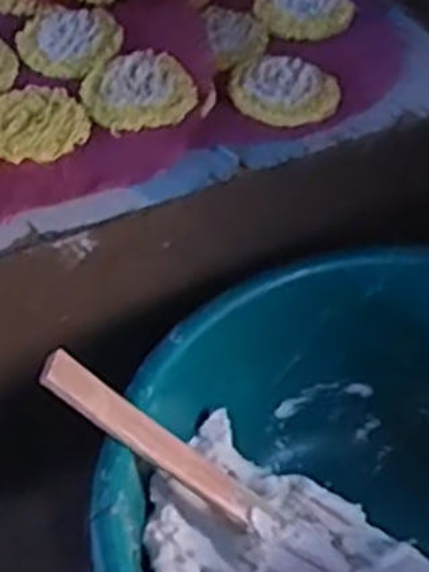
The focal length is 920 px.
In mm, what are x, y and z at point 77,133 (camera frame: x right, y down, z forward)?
(-95, -104, 629)

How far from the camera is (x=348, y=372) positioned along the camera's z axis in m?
0.738

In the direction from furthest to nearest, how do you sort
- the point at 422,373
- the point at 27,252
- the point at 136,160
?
the point at 422,373
the point at 136,160
the point at 27,252

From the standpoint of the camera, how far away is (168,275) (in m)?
0.636

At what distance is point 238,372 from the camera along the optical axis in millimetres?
675

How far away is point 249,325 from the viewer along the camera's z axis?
2.156ft

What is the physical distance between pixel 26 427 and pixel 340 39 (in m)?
0.384

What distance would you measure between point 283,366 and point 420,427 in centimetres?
14.0

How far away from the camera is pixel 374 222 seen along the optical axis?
714 mm

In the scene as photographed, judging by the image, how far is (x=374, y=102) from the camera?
26.58 inches

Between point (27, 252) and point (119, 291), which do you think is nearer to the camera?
point (27, 252)

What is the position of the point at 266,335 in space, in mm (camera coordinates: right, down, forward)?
(38, 37, 675)

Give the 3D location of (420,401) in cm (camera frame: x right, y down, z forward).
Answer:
(16.6, 9.4, 75.7)

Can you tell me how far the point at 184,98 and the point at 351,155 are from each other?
0.124 m

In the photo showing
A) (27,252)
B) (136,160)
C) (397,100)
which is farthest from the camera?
(397,100)

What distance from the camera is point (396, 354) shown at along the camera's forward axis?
0.737 meters

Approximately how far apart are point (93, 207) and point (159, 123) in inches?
3.68

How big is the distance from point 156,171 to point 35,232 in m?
0.097

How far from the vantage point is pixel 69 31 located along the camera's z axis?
691 millimetres

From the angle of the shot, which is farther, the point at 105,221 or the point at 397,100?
the point at 397,100

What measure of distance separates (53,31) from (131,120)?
0.396 ft

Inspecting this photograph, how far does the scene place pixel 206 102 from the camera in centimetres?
65.6

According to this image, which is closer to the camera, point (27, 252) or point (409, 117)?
point (27, 252)
